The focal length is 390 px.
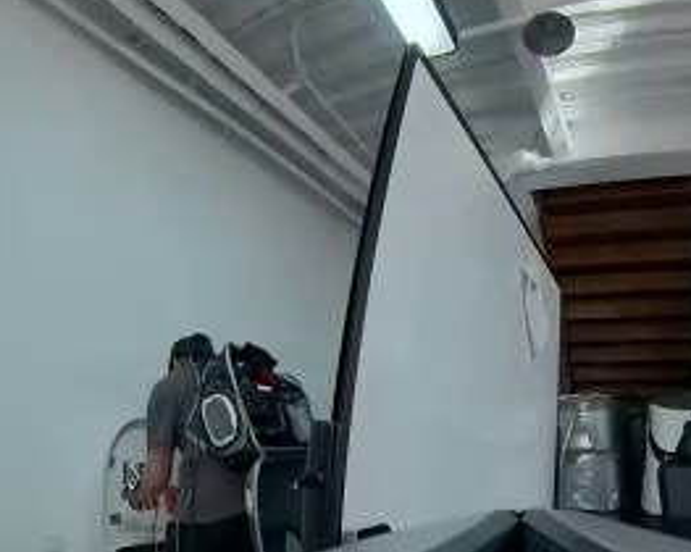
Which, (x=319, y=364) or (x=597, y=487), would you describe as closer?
(x=597, y=487)

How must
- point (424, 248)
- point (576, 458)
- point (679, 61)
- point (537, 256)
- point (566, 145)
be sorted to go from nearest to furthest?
point (424, 248) → point (537, 256) → point (679, 61) → point (566, 145) → point (576, 458)

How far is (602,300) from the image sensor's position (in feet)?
8.771

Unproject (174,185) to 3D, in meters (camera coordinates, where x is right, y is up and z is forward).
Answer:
(-0.940, 0.486, 2.255)

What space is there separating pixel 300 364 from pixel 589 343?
2376mm

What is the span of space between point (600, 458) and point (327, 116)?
2876mm

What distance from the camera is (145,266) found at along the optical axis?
2110 millimetres

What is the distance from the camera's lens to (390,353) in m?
0.498

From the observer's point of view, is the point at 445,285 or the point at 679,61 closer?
the point at 445,285

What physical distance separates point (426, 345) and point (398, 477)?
0.627 feet

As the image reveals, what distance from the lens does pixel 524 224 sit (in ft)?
3.416

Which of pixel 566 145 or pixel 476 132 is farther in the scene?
pixel 476 132

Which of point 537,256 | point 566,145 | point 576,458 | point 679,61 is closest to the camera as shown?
point 537,256

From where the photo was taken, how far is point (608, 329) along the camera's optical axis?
8.991ft

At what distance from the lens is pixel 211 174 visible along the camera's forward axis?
2426 mm

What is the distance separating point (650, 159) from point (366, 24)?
1.652 meters

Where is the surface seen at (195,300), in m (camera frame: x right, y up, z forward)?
(-0.827, -0.128, 2.295)

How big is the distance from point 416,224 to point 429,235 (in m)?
0.044

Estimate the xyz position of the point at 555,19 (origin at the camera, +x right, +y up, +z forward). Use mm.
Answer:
(675, 961, 1168)

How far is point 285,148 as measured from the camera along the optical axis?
2568 mm

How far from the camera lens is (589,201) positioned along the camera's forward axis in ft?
7.408

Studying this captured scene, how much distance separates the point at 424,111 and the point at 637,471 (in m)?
2.901

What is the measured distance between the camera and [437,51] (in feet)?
4.856
